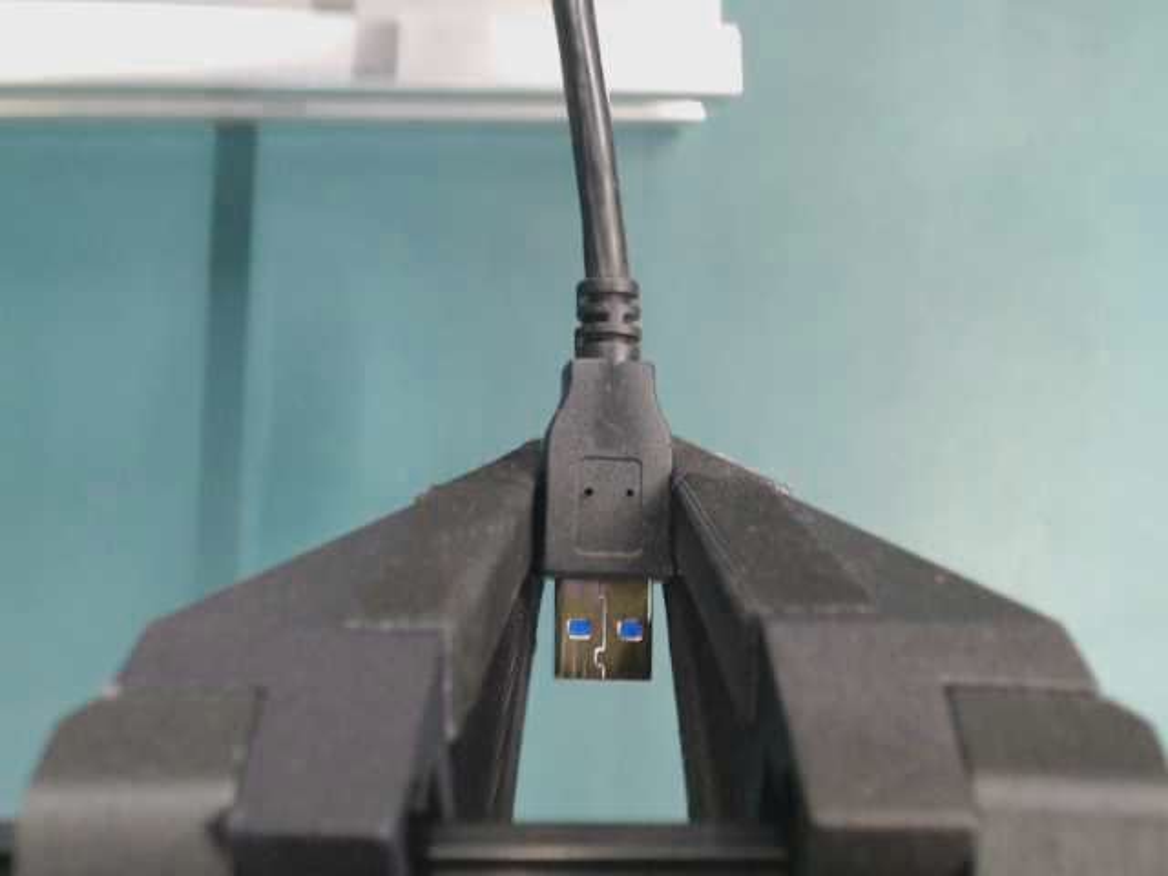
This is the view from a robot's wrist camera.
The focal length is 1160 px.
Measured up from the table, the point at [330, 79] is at 29 mm.
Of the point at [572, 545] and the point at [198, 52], the point at [198, 52] is lower.
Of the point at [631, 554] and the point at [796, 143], the point at [631, 554] is higher.
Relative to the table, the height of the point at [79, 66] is 30 mm.
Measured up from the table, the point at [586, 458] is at 98 mm.
